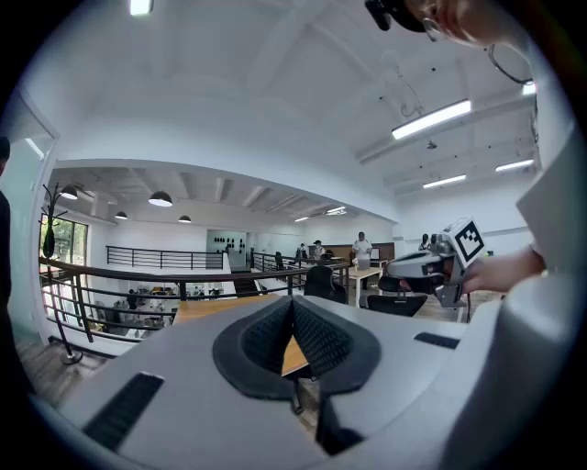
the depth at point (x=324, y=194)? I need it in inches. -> ~94 inches.
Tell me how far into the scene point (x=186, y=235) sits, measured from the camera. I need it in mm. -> ~5166 millimetres.
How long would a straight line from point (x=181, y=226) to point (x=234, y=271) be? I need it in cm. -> ~315 centimetres.
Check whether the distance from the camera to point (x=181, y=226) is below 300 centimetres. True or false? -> False.
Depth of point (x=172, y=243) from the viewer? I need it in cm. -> ~481 centimetres.
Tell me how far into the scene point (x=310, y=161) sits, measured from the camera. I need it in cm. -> ~234 centimetres.
